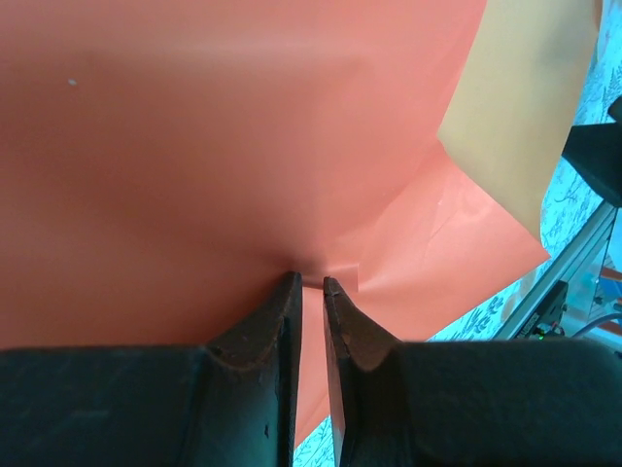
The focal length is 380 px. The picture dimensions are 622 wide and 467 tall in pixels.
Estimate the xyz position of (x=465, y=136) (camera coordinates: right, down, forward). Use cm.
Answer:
(8.6, -5.3, 20.7)

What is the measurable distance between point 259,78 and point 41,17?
0.057 m

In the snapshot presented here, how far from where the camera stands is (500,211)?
10.06 inches

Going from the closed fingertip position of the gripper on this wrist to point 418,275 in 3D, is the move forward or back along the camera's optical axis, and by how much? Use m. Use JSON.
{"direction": "forward", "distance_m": 0.051}

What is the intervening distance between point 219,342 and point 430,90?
144mm

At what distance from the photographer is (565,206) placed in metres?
0.380

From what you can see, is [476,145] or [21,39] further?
[476,145]

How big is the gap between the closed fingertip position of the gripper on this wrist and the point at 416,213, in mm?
72

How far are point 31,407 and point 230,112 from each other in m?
0.101

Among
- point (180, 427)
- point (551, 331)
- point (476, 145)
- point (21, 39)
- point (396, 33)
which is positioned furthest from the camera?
point (551, 331)

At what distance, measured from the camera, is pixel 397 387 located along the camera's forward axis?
37 millimetres

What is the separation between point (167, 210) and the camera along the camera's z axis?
0.116m

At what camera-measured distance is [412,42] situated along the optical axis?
0.152 metres

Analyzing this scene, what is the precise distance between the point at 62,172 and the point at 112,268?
0.100ft

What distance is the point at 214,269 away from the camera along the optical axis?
0.131 m

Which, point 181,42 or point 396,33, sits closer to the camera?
point 181,42

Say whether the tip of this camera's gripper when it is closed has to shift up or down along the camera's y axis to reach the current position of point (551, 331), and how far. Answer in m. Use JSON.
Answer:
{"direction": "down", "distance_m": 0.092}

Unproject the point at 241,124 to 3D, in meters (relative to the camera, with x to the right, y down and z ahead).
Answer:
(-0.021, -0.035, 0.121)

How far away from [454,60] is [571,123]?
18.3cm

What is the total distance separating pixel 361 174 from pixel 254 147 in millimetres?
49

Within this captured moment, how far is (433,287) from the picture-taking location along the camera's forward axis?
216 mm

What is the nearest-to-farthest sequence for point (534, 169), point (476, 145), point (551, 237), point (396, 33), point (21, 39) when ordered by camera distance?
point (21, 39) → point (396, 33) → point (476, 145) → point (534, 169) → point (551, 237)

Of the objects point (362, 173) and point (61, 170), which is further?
point (362, 173)

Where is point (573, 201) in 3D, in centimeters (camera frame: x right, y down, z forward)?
(28.2, -3.4, 39.8)

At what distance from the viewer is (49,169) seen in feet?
0.313

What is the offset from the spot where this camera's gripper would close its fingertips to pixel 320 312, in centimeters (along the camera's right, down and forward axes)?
(0.4, 1.5, 1.4)

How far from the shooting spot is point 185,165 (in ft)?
0.375
